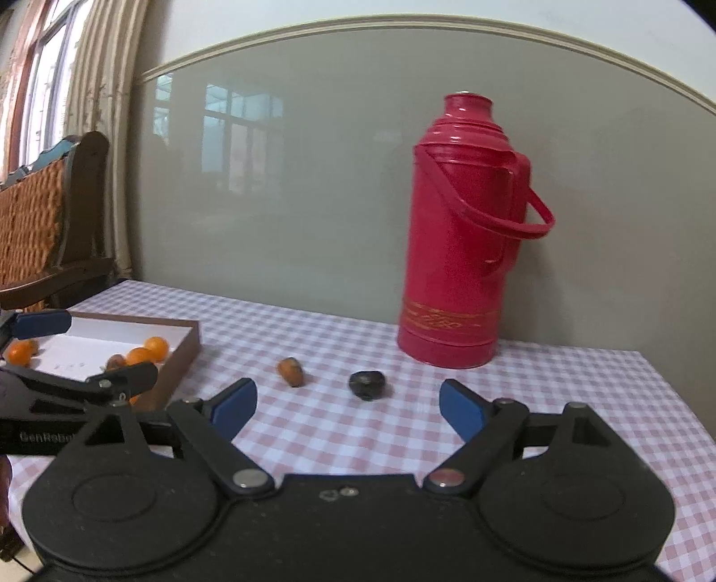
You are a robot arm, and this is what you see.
Query: Depth to point (474, 55), please.
Result: ~16 inches
Query: Is the distance from the camera to point (509, 196) smaller than the distance from the camera to point (333, 200)? Reply YES or NO.
Result: YES
Query: Tell me: point (511, 57) or point (148, 494), which is nearer the camera?
Result: point (148, 494)
Query: How far would I have to move to get from point (581, 182) to point (407, 305) in a straight line?
Result: ~14 inches
Query: For the log: distance between point (509, 196) and point (148, 494)?
Result: ~15 inches
Query: I want to know how far point (407, 305) is from the camera.
Result: ~18 inches
Query: How far into the scene is point (581, 182), counting from the camera?
Result: ~17 inches
